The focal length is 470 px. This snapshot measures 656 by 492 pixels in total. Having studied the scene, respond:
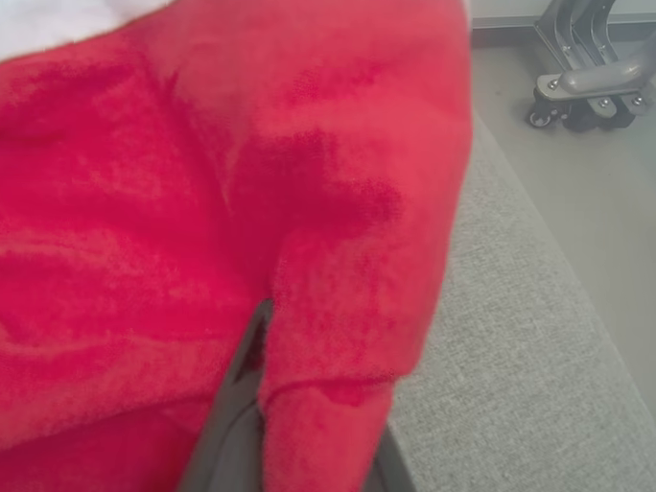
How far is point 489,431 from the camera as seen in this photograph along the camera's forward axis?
0.151 m

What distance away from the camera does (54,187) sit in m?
0.143

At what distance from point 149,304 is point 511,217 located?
0.146 m

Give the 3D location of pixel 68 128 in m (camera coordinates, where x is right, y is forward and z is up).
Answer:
(-0.084, 0.148, 0.038)

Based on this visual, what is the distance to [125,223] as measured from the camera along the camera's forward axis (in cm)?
14.1

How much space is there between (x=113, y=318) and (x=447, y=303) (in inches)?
4.25

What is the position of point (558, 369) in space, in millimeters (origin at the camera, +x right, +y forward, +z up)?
(81, 170, -44)

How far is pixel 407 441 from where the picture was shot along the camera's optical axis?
0.140 m

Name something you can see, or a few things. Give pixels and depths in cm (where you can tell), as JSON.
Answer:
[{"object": "wheeled metal stand", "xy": [587, 91]}, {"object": "red garment", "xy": [79, 248], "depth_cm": 13.5}]

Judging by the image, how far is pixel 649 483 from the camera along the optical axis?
6.37 inches

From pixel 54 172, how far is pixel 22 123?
20 mm

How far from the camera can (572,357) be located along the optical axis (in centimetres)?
17.5

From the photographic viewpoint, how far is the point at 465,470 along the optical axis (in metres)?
0.143

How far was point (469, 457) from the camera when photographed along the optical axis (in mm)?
145
